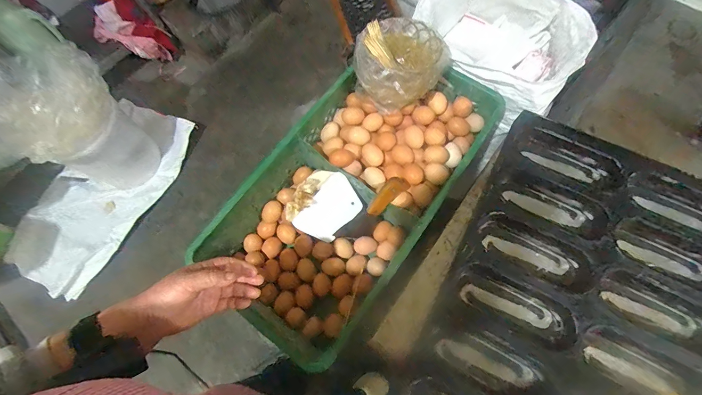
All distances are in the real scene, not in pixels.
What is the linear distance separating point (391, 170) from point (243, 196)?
0.31m

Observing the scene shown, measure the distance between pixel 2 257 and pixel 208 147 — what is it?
2.693 feet

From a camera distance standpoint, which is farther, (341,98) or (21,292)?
(21,292)

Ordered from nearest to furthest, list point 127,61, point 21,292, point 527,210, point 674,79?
point 527,210 < point 674,79 < point 21,292 < point 127,61

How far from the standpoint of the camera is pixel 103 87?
3.485 feet

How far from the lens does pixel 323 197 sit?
714 millimetres

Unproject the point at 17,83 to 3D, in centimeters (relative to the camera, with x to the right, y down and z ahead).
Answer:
(-106.9, -36.7, 104.8)

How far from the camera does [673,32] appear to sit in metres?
0.79

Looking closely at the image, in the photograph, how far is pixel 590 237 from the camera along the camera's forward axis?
0.55 m

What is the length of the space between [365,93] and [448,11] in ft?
1.27

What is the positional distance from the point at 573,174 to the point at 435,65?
331 mm

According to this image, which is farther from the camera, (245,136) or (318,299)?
(245,136)

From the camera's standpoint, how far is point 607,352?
0.50 meters

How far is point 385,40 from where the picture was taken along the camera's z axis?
0.72 m

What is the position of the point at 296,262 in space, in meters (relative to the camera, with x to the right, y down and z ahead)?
(-0.120, 0.143, 0.716)

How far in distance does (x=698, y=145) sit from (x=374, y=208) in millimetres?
668

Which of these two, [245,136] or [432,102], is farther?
[245,136]

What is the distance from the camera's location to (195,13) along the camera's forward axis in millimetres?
1536

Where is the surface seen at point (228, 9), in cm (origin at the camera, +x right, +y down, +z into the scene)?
(-61.6, -94.7, 164.8)

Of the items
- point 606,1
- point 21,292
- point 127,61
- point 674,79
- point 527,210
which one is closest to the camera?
point 527,210

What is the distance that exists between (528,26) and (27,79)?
1490mm

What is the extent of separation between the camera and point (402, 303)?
56.3 centimetres

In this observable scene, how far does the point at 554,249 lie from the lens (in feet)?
1.83
